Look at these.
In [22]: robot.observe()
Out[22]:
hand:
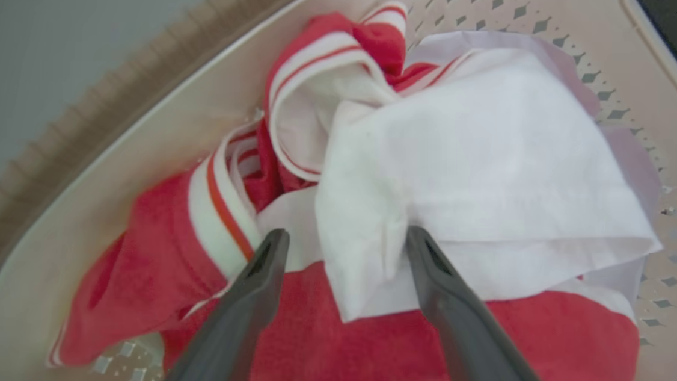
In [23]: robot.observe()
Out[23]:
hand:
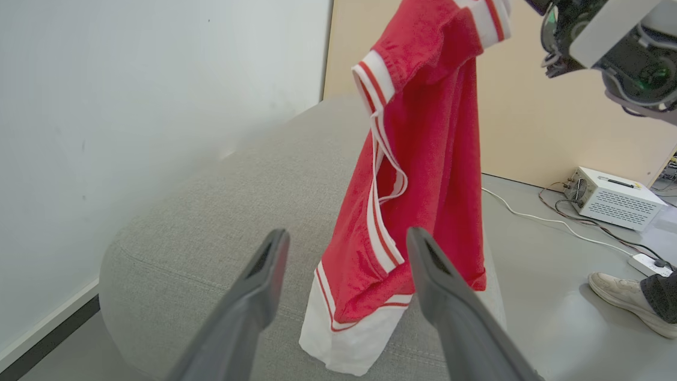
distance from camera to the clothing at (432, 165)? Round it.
Approximately 22 cm
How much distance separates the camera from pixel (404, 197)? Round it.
Approximately 24 cm
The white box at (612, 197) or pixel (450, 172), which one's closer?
Pixel (450, 172)
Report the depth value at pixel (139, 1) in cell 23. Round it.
Approximately 57 cm
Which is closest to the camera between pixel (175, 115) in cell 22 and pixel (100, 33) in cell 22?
Pixel (175, 115) in cell 22
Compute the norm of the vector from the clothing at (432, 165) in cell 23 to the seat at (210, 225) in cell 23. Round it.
Approximately 31 cm
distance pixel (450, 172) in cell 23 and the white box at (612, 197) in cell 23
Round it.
Approximately 151 cm
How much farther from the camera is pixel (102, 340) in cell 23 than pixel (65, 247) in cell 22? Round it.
47 cm
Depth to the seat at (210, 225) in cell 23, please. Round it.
Approximately 40 cm
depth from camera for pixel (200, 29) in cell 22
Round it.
Approximately 9 cm
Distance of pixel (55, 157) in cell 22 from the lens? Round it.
Approximately 9 cm
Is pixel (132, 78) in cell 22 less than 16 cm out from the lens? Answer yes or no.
Yes
